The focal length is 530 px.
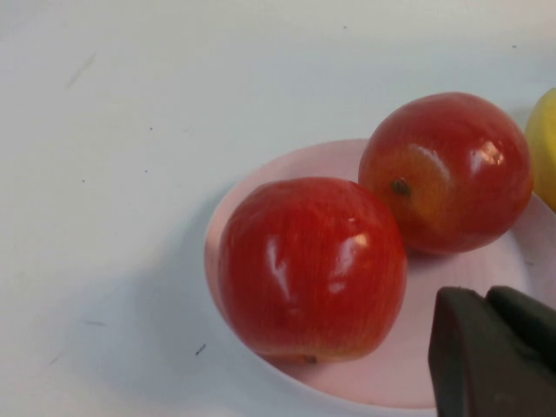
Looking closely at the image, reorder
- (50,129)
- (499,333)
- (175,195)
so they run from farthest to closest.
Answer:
1. (50,129)
2. (175,195)
3. (499,333)

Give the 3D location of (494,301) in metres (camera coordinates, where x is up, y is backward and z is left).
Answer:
(-0.016, -0.103, -0.042)

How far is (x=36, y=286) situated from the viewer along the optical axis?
0.28 m

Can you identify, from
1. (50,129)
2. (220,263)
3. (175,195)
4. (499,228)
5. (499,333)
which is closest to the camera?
(499,333)

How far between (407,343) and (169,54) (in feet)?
1.14

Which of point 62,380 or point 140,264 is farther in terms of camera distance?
point 140,264

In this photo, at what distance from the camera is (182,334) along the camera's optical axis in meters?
0.26

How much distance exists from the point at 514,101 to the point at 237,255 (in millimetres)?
299

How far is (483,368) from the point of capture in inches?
3.05

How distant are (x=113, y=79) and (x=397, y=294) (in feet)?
1.11

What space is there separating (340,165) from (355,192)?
0.13 metres

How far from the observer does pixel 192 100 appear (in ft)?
1.38

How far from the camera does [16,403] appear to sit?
0.767ft

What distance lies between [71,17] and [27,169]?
0.852ft

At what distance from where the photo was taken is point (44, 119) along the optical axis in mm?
405

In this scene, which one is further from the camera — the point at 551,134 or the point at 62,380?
the point at 551,134

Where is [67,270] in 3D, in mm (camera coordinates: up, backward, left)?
(-28, -291, 114)

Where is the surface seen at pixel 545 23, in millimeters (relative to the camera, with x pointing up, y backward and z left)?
(187, -502, -256)

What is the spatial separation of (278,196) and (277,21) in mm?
371

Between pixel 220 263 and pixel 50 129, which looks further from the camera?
pixel 50 129

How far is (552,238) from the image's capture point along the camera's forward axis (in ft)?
0.92

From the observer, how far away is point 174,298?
10.79 inches

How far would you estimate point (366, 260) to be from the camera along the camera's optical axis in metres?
0.20
